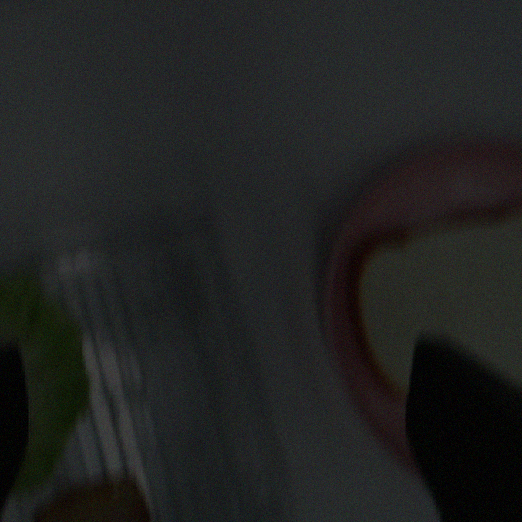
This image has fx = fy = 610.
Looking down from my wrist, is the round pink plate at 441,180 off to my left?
no

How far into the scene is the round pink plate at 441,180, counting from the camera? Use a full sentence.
The photo places the round pink plate at 441,180 at a depth of 14.9 inches.

